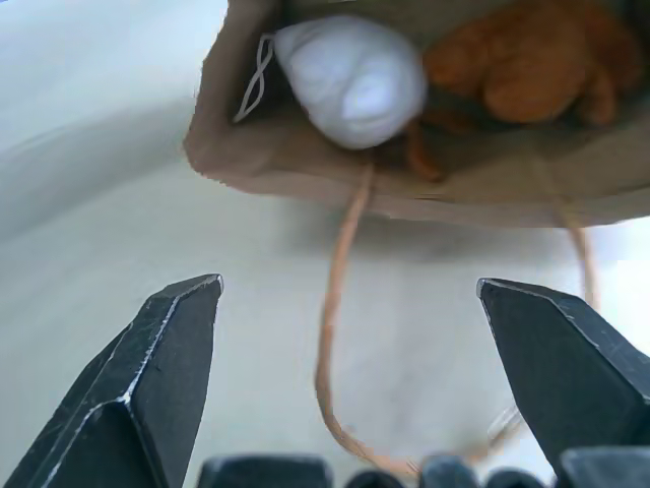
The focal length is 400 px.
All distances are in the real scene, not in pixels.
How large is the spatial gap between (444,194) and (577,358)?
0.299 ft

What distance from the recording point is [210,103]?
0.465 feet

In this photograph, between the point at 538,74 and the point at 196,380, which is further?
the point at 538,74

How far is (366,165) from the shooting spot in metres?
0.159

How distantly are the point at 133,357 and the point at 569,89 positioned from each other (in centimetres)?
17.2

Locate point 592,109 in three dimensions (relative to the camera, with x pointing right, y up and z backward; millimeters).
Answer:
(107, 53, -156)

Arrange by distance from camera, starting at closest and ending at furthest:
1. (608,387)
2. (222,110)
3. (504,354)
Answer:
(608,387) → (504,354) → (222,110)

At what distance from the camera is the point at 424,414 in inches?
4.60

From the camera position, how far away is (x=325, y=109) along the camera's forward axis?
0.499 feet

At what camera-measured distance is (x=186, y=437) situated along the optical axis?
70 millimetres

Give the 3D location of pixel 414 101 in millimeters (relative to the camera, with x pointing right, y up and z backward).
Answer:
(37, 57, -158)

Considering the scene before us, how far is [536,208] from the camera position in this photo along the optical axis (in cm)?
13.8

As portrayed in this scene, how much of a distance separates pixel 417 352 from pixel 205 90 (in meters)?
0.113

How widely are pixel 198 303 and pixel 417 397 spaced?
0.246 feet

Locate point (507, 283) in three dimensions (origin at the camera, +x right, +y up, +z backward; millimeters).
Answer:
(43, -9, -93)

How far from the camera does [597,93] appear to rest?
0.155 metres

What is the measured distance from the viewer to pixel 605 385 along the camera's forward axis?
62mm

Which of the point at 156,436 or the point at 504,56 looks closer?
the point at 156,436

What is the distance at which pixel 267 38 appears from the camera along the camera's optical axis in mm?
156

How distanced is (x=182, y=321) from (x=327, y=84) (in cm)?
10.9

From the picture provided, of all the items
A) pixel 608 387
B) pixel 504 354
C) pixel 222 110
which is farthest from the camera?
pixel 222 110

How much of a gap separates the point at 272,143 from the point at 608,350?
0.132 meters

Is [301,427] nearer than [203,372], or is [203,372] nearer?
[203,372]
